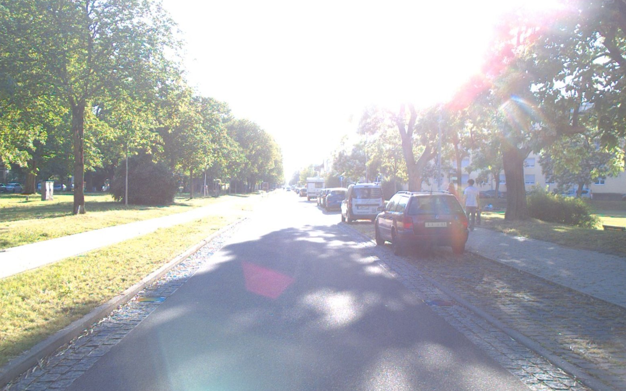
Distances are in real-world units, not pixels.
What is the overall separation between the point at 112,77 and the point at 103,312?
1683 cm

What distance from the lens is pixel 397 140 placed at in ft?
178

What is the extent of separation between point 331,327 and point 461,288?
394cm

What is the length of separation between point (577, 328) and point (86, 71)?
21095 mm

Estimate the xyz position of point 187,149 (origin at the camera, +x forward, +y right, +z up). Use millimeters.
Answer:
(44462, -8610, 2988)

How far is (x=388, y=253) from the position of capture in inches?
648

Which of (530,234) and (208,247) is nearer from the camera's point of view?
(208,247)

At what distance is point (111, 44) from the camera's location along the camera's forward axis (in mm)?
22038

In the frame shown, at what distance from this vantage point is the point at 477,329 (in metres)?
7.70

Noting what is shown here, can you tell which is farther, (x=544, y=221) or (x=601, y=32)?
(x=544, y=221)

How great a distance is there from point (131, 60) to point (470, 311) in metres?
17.5

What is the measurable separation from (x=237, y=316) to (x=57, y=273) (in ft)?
13.9

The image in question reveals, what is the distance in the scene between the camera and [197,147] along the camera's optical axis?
146 ft

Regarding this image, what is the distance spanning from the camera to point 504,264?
45.1ft

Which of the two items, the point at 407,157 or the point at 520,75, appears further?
the point at 407,157

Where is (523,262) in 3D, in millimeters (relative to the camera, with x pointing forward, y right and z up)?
(13592, 4373, -1326)

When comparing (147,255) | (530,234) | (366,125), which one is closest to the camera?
(147,255)

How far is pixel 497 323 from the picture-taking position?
8.02 metres

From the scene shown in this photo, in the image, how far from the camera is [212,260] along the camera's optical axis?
14234 mm

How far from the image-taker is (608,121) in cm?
1751

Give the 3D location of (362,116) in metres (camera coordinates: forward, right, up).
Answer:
(44.00, 3.34, 5.12)

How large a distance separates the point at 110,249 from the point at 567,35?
13.2 metres

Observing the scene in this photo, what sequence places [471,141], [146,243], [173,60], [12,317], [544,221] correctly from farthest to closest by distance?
[471,141] > [173,60] > [544,221] > [146,243] > [12,317]
